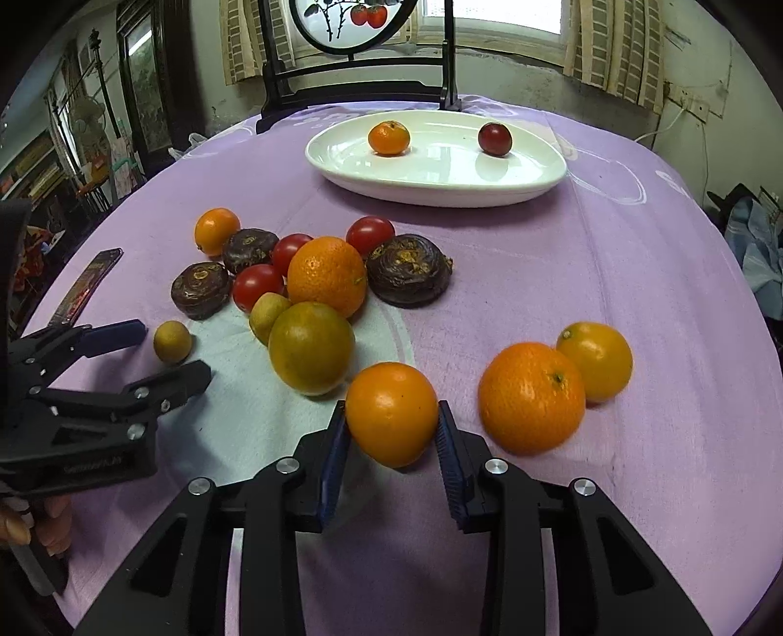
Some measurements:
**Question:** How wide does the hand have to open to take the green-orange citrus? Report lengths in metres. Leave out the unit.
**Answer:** 0.036

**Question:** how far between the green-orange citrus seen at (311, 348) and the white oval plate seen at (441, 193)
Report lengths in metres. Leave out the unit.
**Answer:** 0.134

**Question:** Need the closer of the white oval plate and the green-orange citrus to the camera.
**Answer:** green-orange citrus

